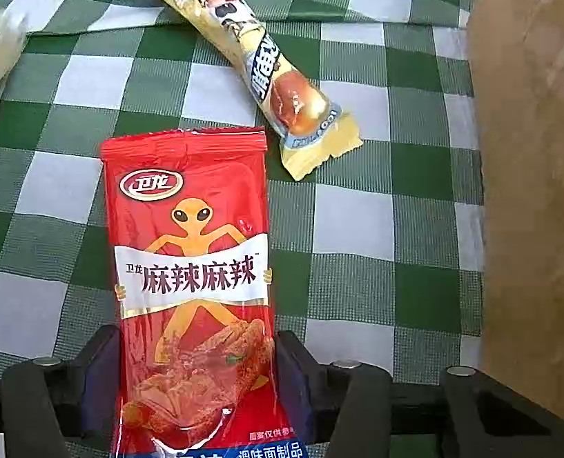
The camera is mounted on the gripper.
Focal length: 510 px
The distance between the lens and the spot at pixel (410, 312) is 0.192m.
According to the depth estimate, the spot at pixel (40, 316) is 0.173m from the camera.
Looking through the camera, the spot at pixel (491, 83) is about 0.230m away.
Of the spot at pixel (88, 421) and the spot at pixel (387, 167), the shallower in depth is the spot at pixel (88, 421).
